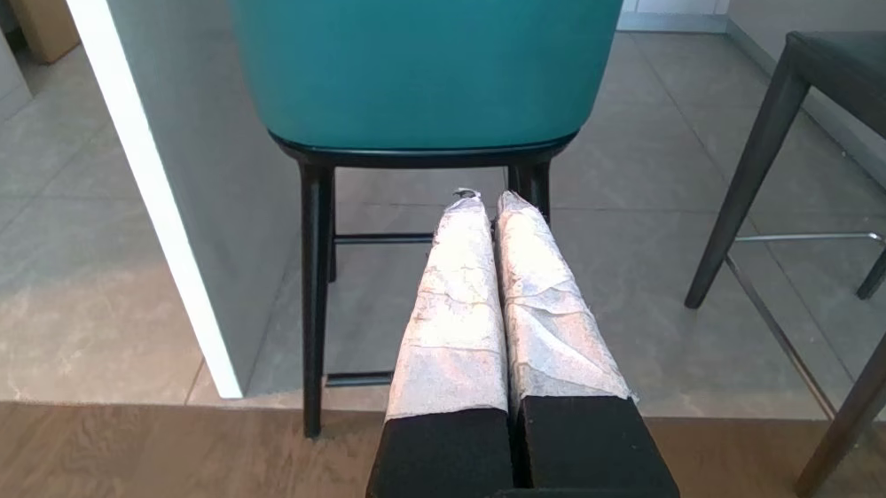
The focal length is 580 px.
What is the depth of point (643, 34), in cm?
241.4
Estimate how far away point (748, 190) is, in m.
1.015
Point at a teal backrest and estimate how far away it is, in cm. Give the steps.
Position in the image: (427, 23)
Edge pixels: (237, 33), (612, 33)
Apparent span = 612 - 237 = 375 px
Physical span: about 36.3 cm
Depth = focal length * physical span / apparent span = 580 * 36.3 / 375 = 56.1 cm
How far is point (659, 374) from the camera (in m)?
1.093
